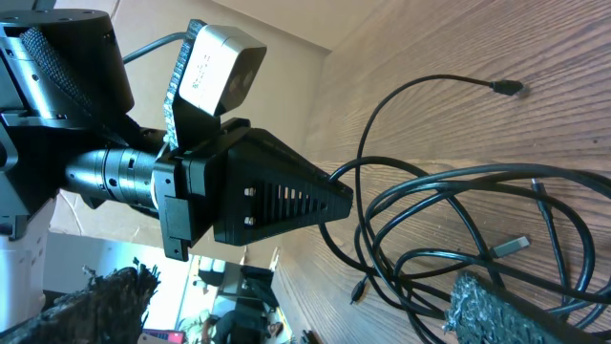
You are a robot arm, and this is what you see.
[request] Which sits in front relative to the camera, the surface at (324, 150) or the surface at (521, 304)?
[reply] the surface at (521, 304)
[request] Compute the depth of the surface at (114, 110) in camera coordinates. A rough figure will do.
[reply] 19 cm
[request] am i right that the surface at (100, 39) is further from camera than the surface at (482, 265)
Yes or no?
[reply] no
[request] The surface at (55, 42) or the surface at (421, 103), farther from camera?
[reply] the surface at (421, 103)
